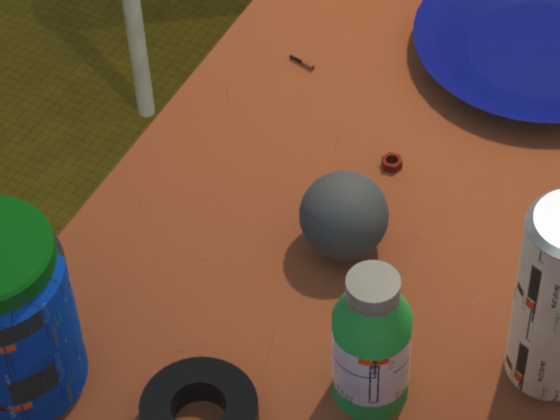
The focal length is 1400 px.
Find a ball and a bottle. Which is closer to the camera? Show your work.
Ball: pixel (344, 215), depth ≈ 85.6 cm
Bottle: pixel (371, 343), depth ≈ 76.1 cm
Comparison: 76.1 < 85.6
Answer: bottle
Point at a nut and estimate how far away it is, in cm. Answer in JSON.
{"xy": [390, 166], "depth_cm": 94.2}
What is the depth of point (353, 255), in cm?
87.2
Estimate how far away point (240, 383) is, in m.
0.81
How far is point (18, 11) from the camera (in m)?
2.52
